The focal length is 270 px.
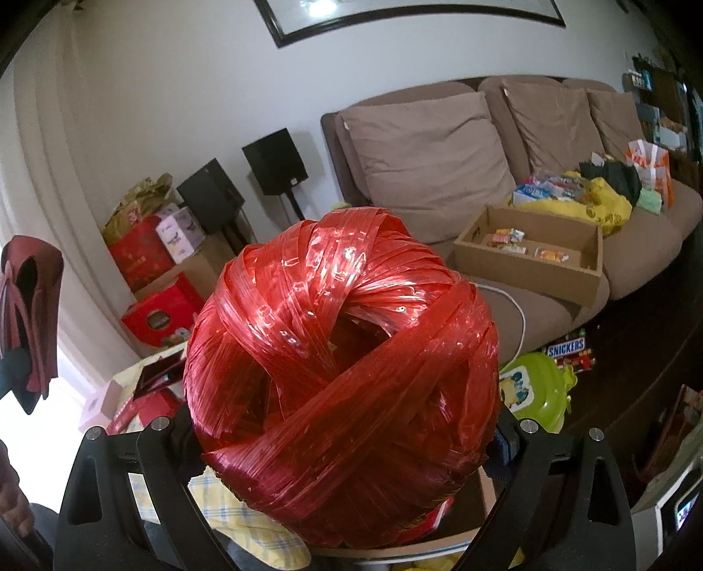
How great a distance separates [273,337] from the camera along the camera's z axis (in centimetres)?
5.6

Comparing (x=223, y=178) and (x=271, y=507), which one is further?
(x=223, y=178)

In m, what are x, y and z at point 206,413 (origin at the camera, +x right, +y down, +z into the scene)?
(-0.037, 0.033, 0.061)

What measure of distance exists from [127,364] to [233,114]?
3.432ft

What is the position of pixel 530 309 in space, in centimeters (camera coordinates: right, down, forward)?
(40.8, 3.9, 49.0)

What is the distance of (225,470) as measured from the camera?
2.15 inches

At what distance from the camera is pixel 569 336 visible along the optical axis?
2.422 feet

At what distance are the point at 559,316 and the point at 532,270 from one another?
0.422 feet

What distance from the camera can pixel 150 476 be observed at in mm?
43

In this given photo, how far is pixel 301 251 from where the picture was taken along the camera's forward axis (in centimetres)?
6.0

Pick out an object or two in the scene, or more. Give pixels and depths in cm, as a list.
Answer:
- brown sofa (439, 175): 74.7 cm

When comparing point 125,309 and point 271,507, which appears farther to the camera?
point 125,309

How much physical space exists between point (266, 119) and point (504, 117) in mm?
957

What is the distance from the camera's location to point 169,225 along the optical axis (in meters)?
0.77

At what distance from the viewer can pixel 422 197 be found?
76.4 centimetres

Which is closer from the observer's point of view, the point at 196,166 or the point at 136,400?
the point at 136,400

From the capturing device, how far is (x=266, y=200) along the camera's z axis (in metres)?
1.12

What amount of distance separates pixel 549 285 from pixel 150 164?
152.7cm
